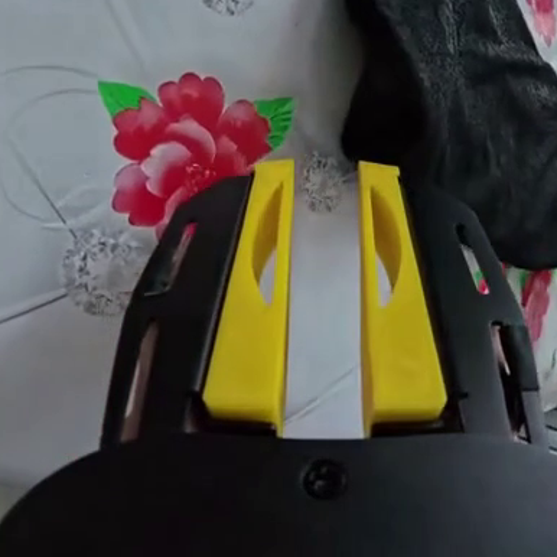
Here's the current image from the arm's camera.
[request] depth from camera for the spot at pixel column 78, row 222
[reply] 0.142 m
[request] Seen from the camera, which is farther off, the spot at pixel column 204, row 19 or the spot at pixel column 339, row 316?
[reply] The spot at pixel column 339, row 316
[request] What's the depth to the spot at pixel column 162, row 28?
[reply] 0.141 m
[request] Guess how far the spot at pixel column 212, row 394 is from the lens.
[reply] 0.072 m
